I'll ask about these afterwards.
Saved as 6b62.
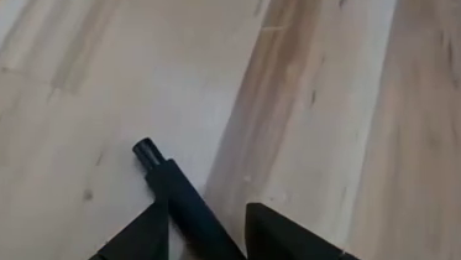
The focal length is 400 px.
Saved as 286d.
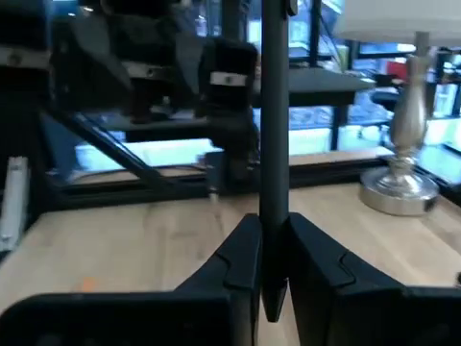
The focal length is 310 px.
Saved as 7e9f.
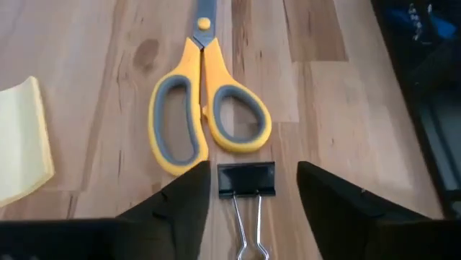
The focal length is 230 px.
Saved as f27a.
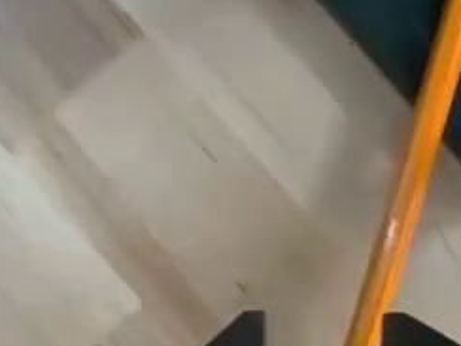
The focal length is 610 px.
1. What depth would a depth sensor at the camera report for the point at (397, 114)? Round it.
approximately 6 inches
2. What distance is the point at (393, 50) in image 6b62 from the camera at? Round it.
approximately 6 inches
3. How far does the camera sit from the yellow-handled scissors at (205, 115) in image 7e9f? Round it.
approximately 6 inches
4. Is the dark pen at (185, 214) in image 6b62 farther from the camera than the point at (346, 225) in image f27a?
no
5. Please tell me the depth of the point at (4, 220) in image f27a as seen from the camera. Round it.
approximately 6 inches
